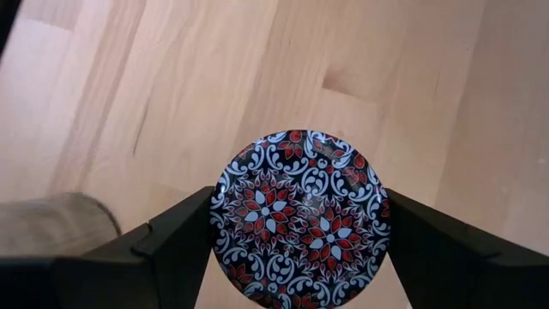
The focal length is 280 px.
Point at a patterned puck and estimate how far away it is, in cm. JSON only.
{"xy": [300, 202], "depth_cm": 9.1}
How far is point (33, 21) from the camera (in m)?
0.21
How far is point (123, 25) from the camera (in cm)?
20.4
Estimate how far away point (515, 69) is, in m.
0.19
